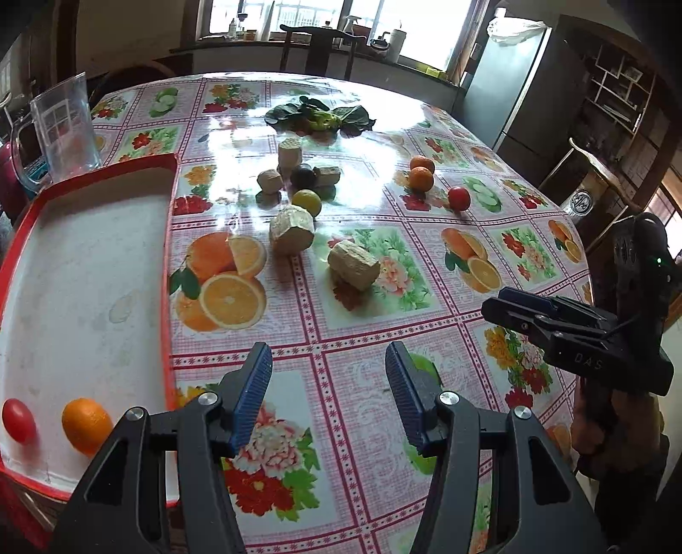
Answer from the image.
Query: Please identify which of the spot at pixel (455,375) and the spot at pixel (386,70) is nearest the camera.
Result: The spot at pixel (455,375).
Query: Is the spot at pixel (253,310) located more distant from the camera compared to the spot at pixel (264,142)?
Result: No.
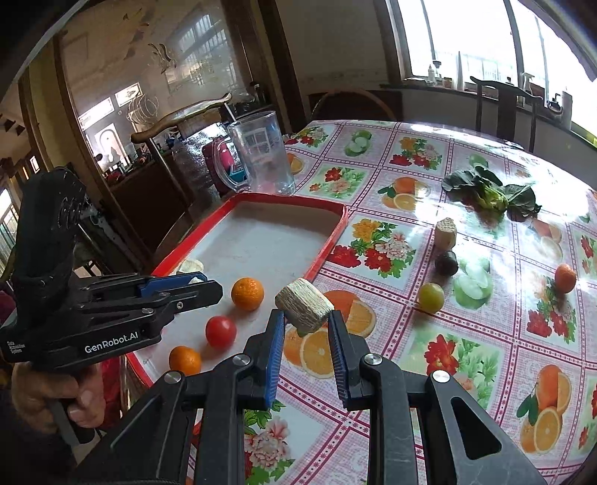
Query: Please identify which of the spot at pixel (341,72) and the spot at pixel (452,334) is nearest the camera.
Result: The spot at pixel (452,334).
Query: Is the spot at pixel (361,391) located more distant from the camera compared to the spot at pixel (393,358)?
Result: No.
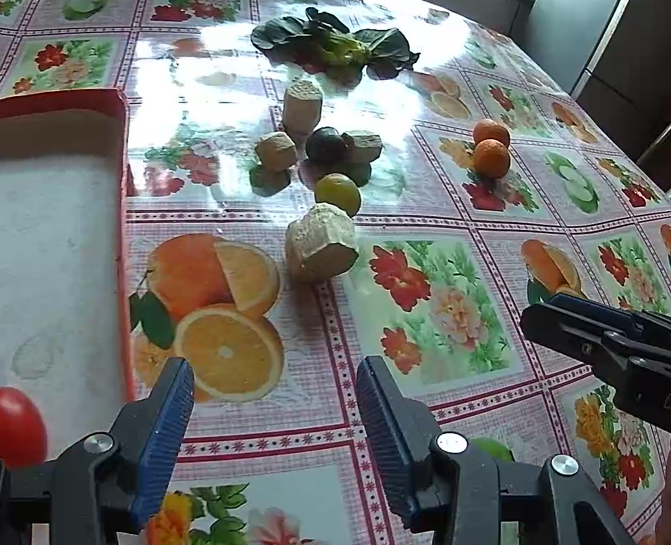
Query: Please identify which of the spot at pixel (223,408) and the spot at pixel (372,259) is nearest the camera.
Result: The spot at pixel (223,408).
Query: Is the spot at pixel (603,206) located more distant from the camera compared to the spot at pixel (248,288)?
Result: Yes.
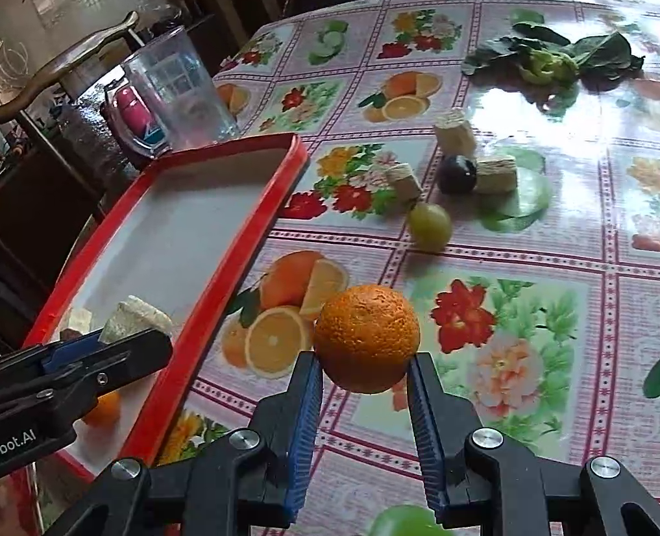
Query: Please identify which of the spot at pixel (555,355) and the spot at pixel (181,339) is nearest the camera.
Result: The spot at pixel (555,355).
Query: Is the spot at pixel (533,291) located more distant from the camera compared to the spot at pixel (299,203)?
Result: No.
